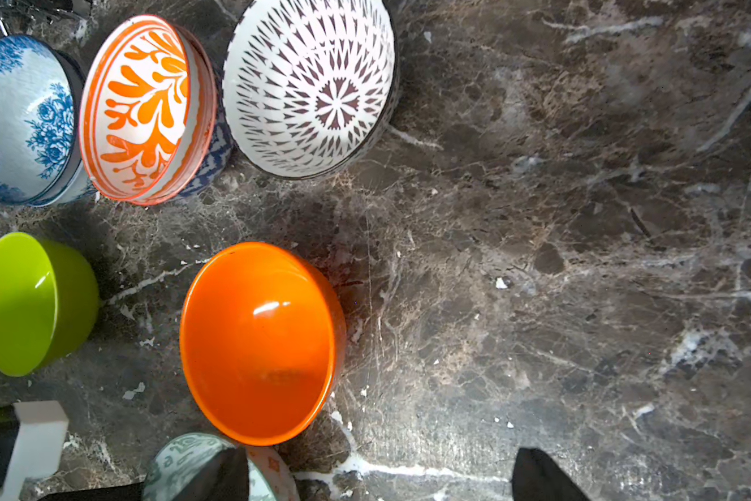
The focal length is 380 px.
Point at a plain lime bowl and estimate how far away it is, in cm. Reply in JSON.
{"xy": [35, 280], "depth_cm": 36.3}
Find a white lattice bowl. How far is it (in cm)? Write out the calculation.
Location: (310, 84)
Opposite edges: (225, 76), (397, 66)
Size in pixels = √((397 - 225)² + (76 - 66)²) = 172 px
Actual size ≈ 10.8 cm
Distance = focal length × actual size / size in pixels = 380 × 10.8 / 172 = 23.9 cm
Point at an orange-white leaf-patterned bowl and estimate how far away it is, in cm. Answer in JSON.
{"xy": [141, 127], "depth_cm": 29.6}
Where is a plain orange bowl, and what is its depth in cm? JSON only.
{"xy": [262, 317], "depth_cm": 27.1}
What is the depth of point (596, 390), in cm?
21.5
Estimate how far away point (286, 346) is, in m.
0.273
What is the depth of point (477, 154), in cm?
24.0
